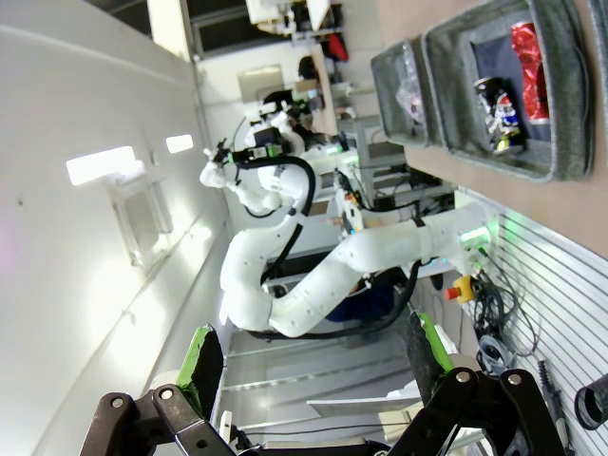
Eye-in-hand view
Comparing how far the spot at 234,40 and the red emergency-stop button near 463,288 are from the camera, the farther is the spot at 234,40.
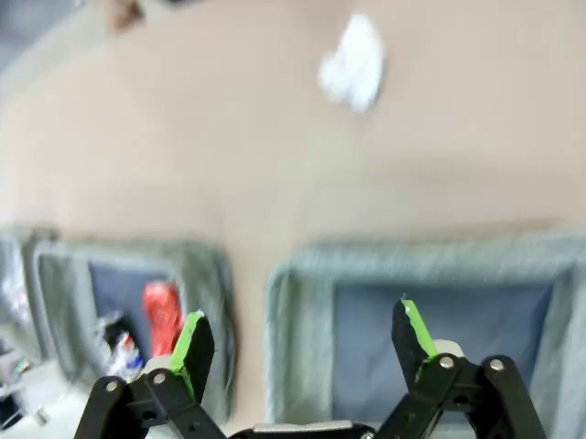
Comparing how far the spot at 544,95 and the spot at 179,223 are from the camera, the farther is the spot at 179,223.
